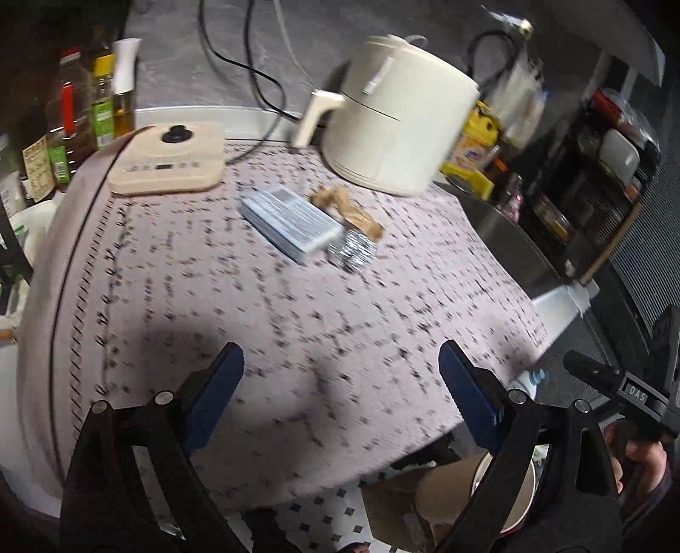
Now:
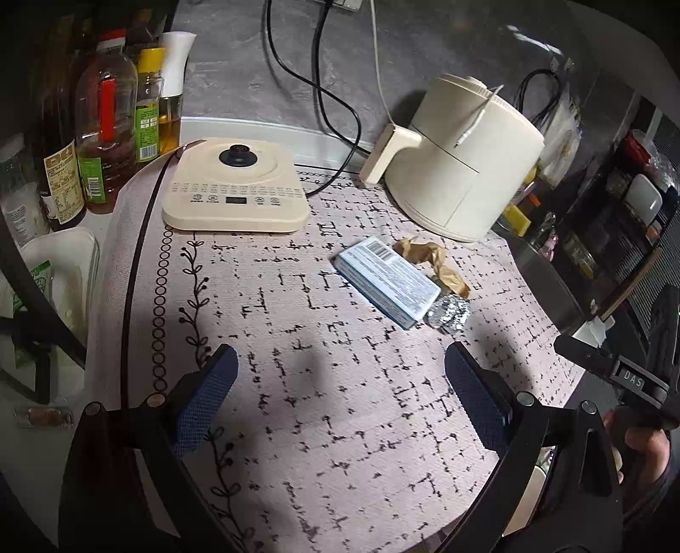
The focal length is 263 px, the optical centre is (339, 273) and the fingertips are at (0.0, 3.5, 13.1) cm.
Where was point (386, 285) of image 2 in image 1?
[278, 221]
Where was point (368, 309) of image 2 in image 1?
[264, 246]
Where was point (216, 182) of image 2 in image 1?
[152, 156]
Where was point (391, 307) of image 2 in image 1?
[282, 242]
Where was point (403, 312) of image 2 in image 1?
[292, 245]
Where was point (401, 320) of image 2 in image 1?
[293, 254]
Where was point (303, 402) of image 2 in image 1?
[180, 319]
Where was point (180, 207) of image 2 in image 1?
[120, 176]
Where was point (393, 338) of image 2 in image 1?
[284, 271]
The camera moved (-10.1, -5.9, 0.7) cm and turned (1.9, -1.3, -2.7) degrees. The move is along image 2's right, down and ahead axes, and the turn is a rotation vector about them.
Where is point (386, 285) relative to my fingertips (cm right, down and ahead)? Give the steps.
Same point in image 1: (278, 221)
Lens distortion: small
Without the rotation = (278, 221) rotated by (-1.9, 1.3, 2.7) degrees = (287, 228)
Parallax in x = 287 − 386 = -99 px
Pixels from centre = 287 − 339 = -52 px
Depth = (focal length × move right − pixels from centre × move ahead) ÷ parallax = (263 × (-10.1) − (-52) × 0.7) ÷ (-99) = (-2656.3 − (-36.4)) ÷ (-99) = -2619.9 ÷ (-99) = 26.5 cm
Right of the camera = (x − centre x) × depth ÷ focal length = (386 − 339) × 26.5 ÷ 263 = 4.7 cm
Down from the camera = (y − centre y) × depth ÷ focal length = (285 − 273) × 26.5 ÷ 263 = 1.2 cm
Offset = (right, down, depth) − fingertips = (4.7, 1.2, 26.5) − (0.0, 3.5, 13.1) = (4.7, -2.3, 13.4) cm
Is that point where the fingertips would close? no
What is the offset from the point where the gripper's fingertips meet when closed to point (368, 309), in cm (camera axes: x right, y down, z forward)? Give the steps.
Same point in image 1: (264, 246)
Lens distortion: small
Without the rotation = (264, 246) rotated by (-1.9, 1.3, 2.7) degrees = (272, 252)
Parallax in x = 272 − 368 = -96 px
Pixels from centre = 272 − 339 = -67 px
Depth = (focal length × move right − pixels from centre × move ahead) ÷ parallax = (263 × (-10.1) − (-67) × 0.7) ÷ (-96) = (-2656.3 − (-46.9)) ÷ (-96) = -2609.4 ÷ (-96) = 27.2 cm
Right of the camera = (x − centre x) × depth ÷ focal length = (368 − 339) × 27.2 ÷ 263 = 3.0 cm
Down from the camera = (y − centre y) × depth ÷ focal length = (309 − 273) × 27.2 ÷ 263 = 3.7 cm
Offset = (right, down, depth) − fingertips = (3.0, 3.7, 27.2) − (0.0, 3.5, 13.1) = (3.0, 0.2, 14.1) cm
Is that point where the fingertips would close? no
